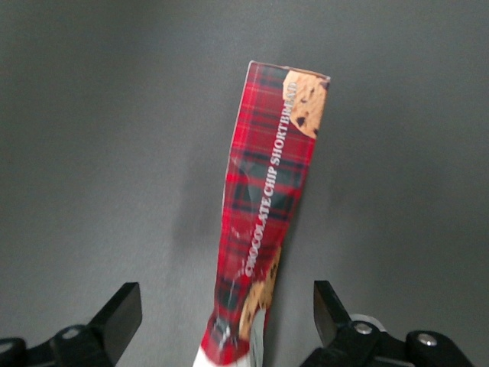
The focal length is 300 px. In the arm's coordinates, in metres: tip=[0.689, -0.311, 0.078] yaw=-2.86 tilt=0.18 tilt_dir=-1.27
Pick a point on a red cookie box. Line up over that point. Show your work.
Red cookie box: at (267, 222)
Spot straight below the gripper: (224, 282)
Gap right in the image ≈ 0.022 m
Gap up in the image ≈ 0.036 m
Image right, in the arm's axes = (cos(yaw), sin(yaw)) = (cos(-2.86), sin(-2.86)) = (-0.961, -0.278)
Image up, in the arm's axes = (-sin(yaw), cos(yaw)) = (0.278, -0.961)
Move = gap right × image right + gap up × image up = 0.022 × (-0.961, -0.278) + 0.036 × (0.278, -0.961) = (-0.011, -0.041) m
New position = tip + move = (0.689, -0.311) + (-0.011, -0.041) = (0.678, -0.352) m
Distance to move = √((-0.011)² + (-0.041)²) = 0.042 m
Lined up before the move (within 0.02 m)? 0.042 ≥ 0.02, so no
